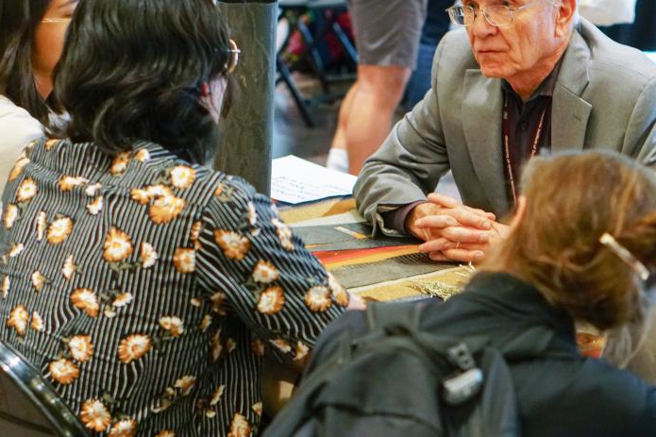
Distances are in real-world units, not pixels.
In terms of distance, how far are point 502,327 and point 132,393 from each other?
1.88 feet

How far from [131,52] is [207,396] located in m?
0.47

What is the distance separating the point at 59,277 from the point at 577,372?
72 cm

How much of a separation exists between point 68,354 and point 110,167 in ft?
0.81

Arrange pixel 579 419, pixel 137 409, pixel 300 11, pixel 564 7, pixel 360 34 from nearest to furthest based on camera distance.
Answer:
pixel 579 419 < pixel 137 409 < pixel 564 7 < pixel 360 34 < pixel 300 11

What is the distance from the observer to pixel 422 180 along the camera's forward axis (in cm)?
257

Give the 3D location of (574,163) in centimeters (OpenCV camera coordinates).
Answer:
(25, -6, 133)

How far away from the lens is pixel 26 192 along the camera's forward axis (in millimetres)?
1811

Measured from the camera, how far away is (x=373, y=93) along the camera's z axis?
453 centimetres

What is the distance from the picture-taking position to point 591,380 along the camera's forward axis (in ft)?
4.15

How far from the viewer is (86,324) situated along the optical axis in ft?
5.47

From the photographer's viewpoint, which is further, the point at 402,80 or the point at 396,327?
the point at 402,80

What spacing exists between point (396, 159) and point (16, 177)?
90 centimetres

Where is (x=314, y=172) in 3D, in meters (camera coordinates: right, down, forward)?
(-0.03, -0.10, 2.84)

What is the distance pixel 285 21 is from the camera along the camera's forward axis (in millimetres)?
7256

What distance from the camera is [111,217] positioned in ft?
5.49

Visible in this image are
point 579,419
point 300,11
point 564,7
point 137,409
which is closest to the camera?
point 579,419

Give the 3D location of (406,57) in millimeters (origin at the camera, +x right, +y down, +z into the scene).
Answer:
(268, -552, 4467)

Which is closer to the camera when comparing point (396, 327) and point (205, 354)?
point (396, 327)

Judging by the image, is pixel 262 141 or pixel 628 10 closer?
pixel 262 141

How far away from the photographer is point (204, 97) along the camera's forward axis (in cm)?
180

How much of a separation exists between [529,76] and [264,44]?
1.59 ft

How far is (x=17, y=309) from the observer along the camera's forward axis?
175cm
